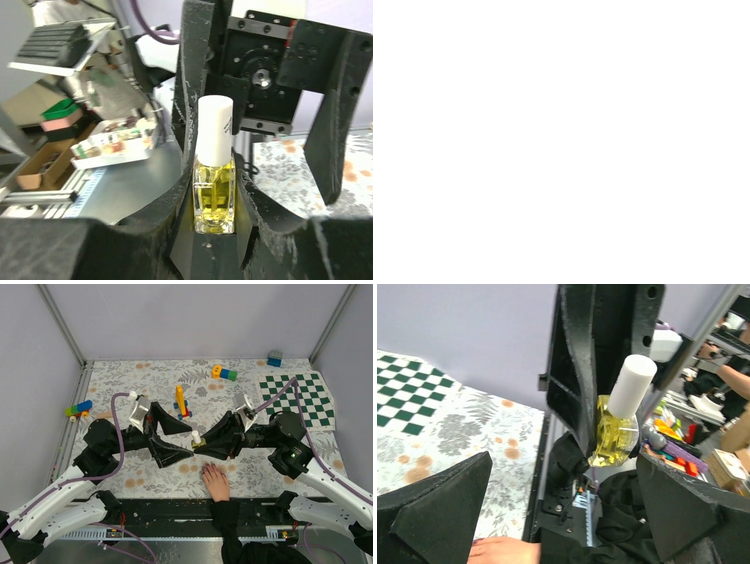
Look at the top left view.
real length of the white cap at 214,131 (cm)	3
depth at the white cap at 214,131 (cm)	11
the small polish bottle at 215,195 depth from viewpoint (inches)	5
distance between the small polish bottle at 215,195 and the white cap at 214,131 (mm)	31
